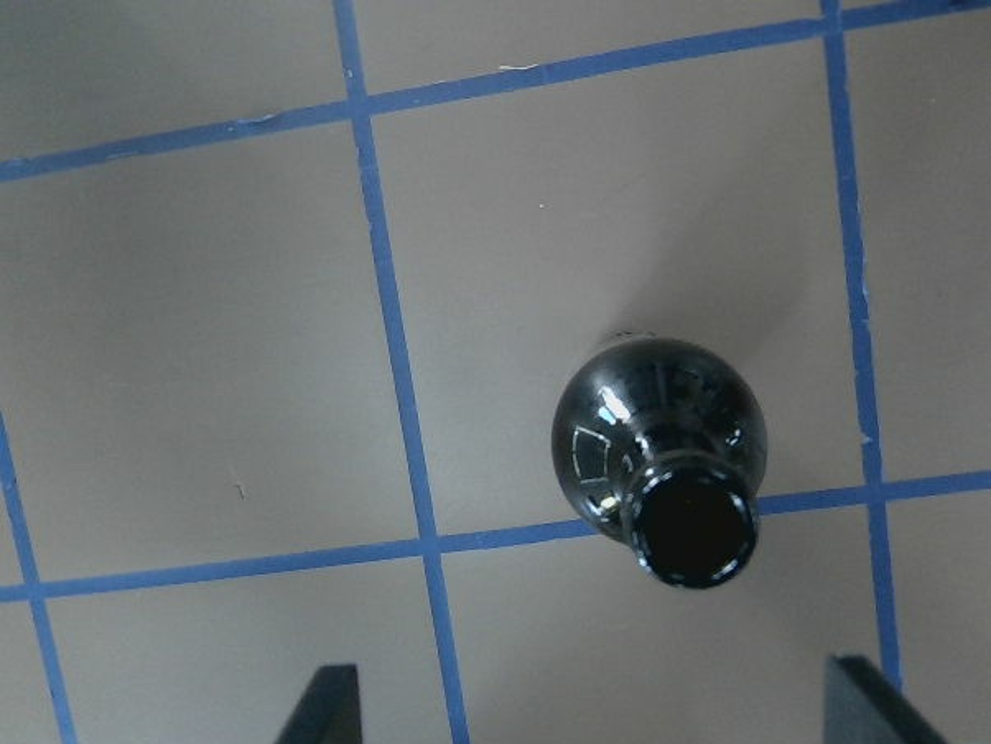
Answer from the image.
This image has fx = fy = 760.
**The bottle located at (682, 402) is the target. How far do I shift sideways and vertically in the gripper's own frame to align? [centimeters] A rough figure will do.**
right by 3, up by 5

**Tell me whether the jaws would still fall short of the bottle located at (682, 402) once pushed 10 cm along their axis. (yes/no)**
no

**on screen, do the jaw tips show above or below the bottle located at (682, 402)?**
below

